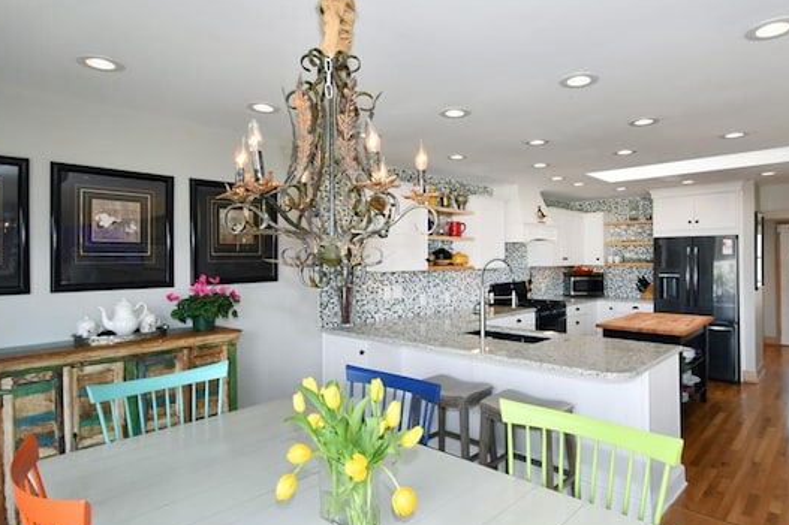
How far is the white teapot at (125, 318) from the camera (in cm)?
265.6
